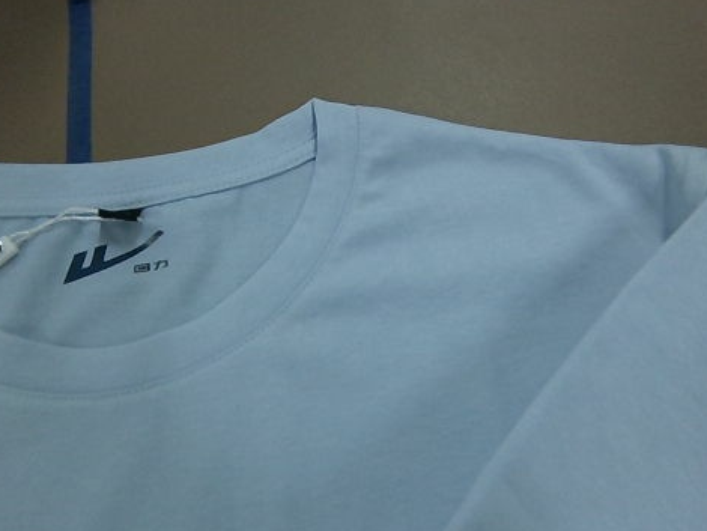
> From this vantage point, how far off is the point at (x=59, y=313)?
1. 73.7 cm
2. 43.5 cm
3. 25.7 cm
3
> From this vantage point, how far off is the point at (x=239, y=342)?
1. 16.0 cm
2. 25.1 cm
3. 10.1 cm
2
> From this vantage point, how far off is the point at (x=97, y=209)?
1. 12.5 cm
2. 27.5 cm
2
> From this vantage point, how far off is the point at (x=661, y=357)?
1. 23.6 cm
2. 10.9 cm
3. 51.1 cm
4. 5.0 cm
1
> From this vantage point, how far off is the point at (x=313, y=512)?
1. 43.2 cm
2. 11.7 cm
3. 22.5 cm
3
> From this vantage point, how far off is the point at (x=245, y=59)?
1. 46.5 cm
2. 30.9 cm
2
